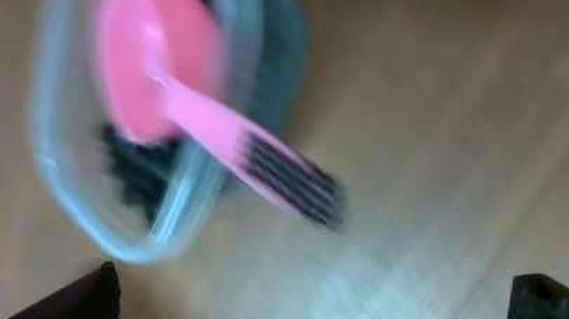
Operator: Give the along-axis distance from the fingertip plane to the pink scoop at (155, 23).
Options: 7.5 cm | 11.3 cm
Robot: 11.3 cm
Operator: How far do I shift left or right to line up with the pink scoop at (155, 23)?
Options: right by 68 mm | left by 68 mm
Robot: left by 68 mm
